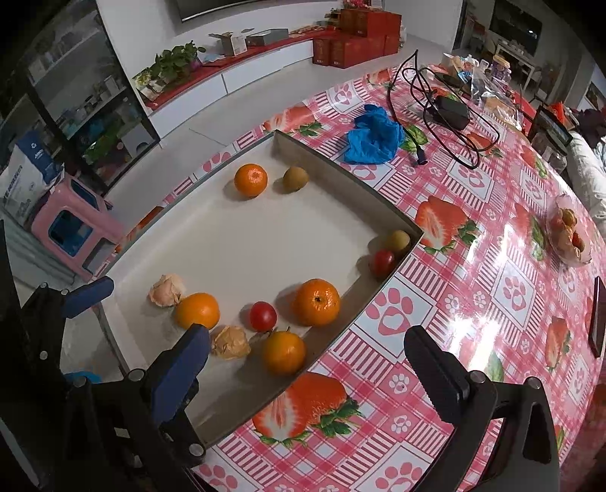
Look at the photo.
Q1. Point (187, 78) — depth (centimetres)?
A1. Its depth is about 100.8cm.

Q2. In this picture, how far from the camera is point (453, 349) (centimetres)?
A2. Somewhere near 17.7cm.

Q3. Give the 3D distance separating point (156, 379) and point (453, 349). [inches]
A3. roughly 9.0in

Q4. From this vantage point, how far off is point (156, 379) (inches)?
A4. Approximately 2.4in.

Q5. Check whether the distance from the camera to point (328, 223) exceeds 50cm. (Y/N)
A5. N

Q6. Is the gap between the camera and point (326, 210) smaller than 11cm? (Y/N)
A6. N

